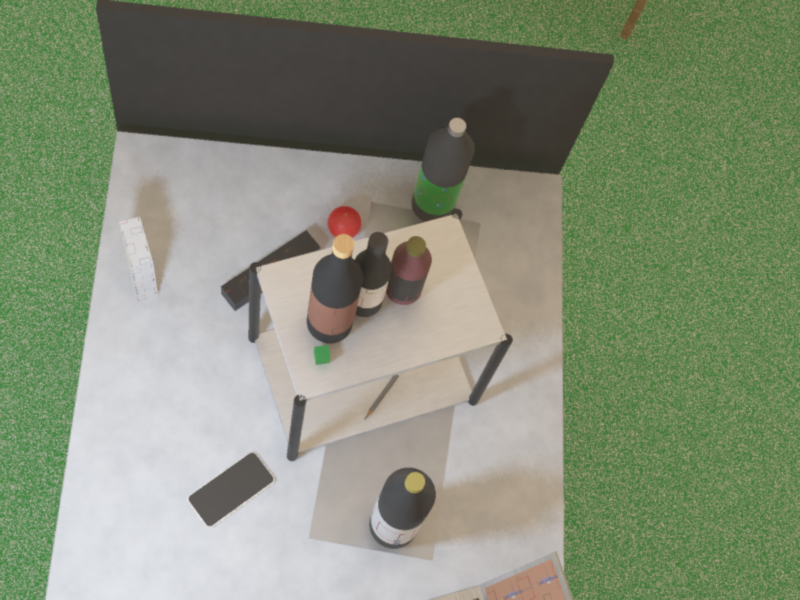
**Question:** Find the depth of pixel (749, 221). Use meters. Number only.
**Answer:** 3.51

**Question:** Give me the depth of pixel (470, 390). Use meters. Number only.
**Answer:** 2.37

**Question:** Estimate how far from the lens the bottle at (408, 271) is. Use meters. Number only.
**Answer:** 1.97

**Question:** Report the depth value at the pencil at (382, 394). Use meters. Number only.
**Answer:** 2.34

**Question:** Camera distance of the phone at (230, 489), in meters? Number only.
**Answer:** 2.26

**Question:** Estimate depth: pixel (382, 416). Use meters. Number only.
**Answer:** 2.33

